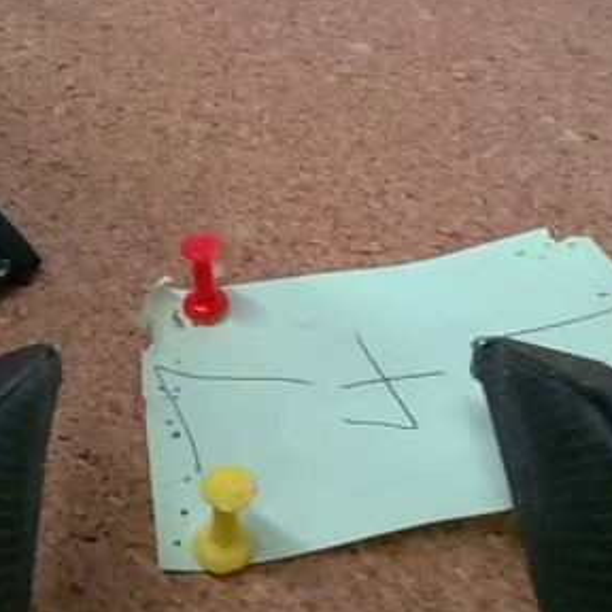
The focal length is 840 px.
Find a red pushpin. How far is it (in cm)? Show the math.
Position in the image: (202, 277)
Endpoints: (203, 234), (206, 323)
Size in the image = √((206 - 203)² + (323 - 234)²) = 89 px
Real size ≈ 1.4 cm
Distance = focal length · real size / size in the image = 840 · 1.4 / 89 = 13.2 cm
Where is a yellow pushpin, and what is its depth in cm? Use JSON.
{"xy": [228, 515], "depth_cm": 10.0}
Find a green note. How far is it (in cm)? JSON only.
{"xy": [430, 402], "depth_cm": 12.3}
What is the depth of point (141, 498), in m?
0.11
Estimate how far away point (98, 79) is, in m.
0.19
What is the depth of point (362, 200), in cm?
15.9
